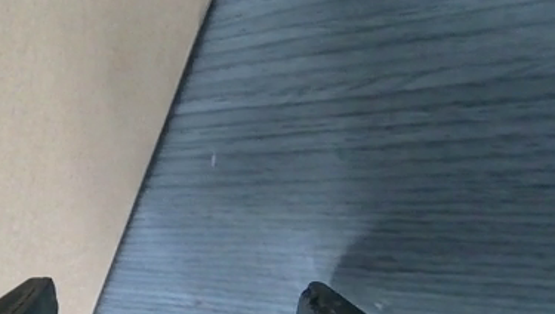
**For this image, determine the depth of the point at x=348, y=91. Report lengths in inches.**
5.5 inches

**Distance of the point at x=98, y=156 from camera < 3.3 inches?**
no

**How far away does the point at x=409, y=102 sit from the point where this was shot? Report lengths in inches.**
5.3 inches

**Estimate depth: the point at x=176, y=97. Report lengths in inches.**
6.4 inches

